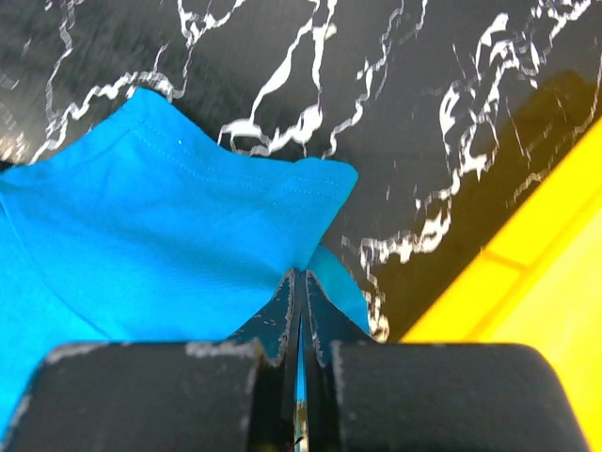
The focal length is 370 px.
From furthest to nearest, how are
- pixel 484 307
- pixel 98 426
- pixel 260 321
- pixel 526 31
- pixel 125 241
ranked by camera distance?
pixel 526 31 > pixel 484 307 > pixel 125 241 > pixel 260 321 > pixel 98 426

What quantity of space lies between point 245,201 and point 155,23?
9.5 cm

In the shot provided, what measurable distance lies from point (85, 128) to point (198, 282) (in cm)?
9.3

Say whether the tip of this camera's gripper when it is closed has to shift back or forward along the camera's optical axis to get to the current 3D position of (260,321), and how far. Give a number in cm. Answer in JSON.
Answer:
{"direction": "back", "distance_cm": 5.9}

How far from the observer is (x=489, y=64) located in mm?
223

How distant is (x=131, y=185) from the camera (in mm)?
166

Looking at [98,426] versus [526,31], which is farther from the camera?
[526,31]

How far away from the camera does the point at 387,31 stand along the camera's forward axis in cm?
20.2

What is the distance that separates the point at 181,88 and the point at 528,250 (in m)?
0.207

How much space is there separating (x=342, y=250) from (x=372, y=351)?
7.28 inches

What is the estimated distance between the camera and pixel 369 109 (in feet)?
0.682

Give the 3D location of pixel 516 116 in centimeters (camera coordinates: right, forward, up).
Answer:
(13.7, 23.5, 7.3)

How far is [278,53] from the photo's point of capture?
0.189 meters

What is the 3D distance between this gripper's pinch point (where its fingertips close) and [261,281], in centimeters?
1.9

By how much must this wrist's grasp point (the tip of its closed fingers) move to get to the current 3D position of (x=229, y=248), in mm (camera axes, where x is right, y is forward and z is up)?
(-31, 12, 12)

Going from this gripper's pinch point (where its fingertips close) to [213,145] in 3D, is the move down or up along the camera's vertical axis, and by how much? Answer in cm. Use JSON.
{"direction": "up", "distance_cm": 6.1}

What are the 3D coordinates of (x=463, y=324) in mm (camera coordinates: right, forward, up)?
(90, 208, -53)

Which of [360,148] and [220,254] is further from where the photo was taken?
[360,148]

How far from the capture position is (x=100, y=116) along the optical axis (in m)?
0.173

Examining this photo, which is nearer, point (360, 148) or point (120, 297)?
point (120, 297)

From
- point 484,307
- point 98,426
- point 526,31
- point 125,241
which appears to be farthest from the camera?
point 526,31

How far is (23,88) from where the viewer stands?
0.163m

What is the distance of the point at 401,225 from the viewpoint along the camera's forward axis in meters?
0.229

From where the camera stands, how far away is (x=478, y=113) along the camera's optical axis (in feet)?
0.746

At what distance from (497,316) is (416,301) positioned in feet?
0.195

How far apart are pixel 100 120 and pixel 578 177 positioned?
27.1 cm

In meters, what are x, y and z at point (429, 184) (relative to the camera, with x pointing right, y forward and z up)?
(0.077, 0.228, 0.029)
